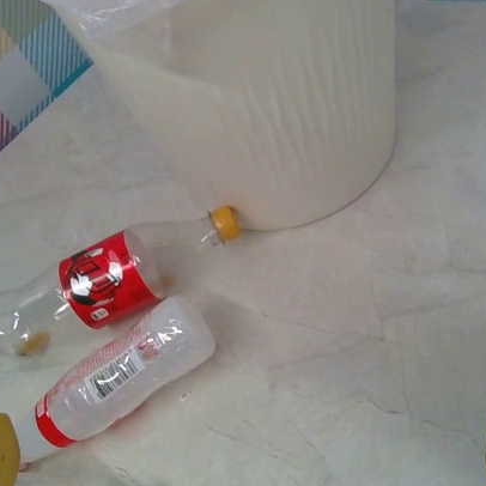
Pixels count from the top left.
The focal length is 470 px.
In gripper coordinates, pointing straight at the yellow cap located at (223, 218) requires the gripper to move down.
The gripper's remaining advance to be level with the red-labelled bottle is 27 cm.
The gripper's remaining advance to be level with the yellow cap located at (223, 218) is 31 cm.
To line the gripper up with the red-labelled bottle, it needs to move 11 cm to the left.
